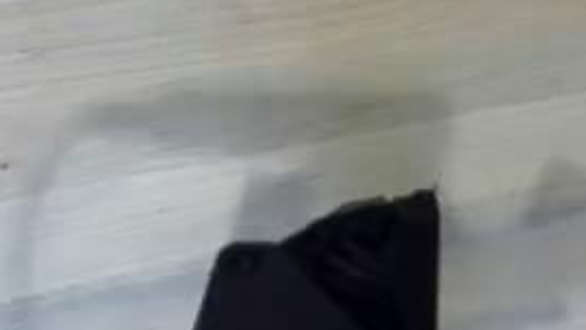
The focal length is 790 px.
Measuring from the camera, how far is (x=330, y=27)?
0.408m

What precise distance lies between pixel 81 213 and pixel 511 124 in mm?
221

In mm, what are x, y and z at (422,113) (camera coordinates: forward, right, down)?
(410, 68, -27)

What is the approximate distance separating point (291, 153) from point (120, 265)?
9.9cm

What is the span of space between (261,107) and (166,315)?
11.3 centimetres

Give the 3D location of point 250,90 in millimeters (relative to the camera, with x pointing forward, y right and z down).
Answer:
(408, -20, -38)

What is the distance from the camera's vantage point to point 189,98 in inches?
16.03

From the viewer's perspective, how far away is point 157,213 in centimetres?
40.8

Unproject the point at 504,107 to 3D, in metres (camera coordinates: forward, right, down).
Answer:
(0.411, 0.113, -0.031)

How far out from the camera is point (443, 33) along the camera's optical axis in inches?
16.12

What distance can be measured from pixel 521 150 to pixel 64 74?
0.233 m

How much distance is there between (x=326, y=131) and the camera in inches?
16.10

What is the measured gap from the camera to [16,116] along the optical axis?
1.330 feet

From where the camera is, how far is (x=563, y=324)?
0.414m

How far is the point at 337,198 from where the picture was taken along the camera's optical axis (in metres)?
0.409

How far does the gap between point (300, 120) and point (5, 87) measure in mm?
138

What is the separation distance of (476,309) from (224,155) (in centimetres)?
15.4

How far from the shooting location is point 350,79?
409mm
